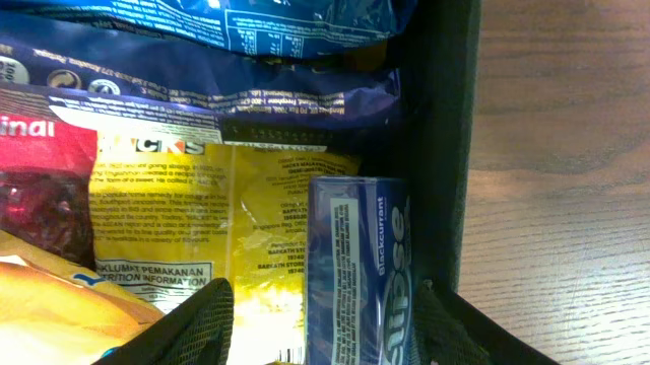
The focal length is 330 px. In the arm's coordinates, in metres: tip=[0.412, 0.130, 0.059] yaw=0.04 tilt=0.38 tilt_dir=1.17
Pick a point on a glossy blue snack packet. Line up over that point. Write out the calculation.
Glossy blue snack packet: at (360, 285)
Where the gripper would land: (321, 301)
Error right in the image ≈ 0.009 m
Error up in the image ≈ 0.009 m
Image right, in the arm's axes = (cos(yaw), sin(yaw)) = (cos(0.04), sin(0.04)) = (0.999, 0.040)
Image up, in the arm's axes = (-sin(yaw), cos(yaw)) = (-0.040, 0.999)
Move = error right · image right + error up · image up = 0.009 · (0.999, 0.040) + 0.009 · (-0.040, 0.999) = (0.009, 0.009) m
Target = tip + move = (0.412, 0.130) + (0.009, 0.009) = (0.421, 0.139) m
Distance to move = √(0.009² + 0.009²) = 0.013 m
Lined up before moving (within 0.02 m)? 0.013 < 0.02, so yes
